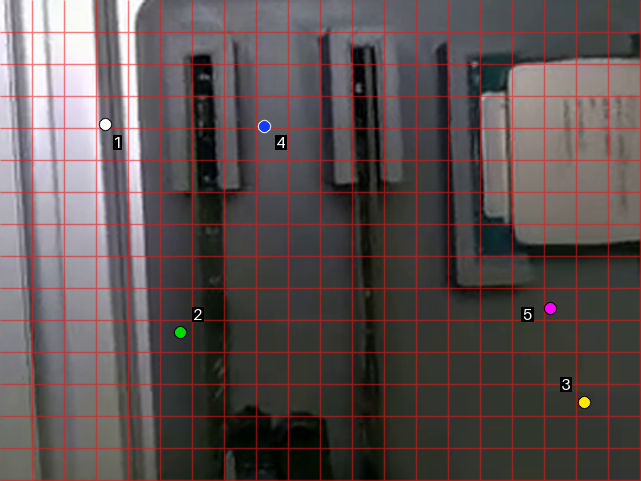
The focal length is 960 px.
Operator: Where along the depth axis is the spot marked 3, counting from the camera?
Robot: 240 mm
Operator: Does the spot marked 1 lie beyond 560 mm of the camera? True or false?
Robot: false
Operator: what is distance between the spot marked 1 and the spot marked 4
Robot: 40 mm
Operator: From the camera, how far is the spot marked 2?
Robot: 230 mm
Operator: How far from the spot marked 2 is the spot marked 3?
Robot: 98 mm
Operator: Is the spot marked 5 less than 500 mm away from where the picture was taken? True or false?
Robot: true
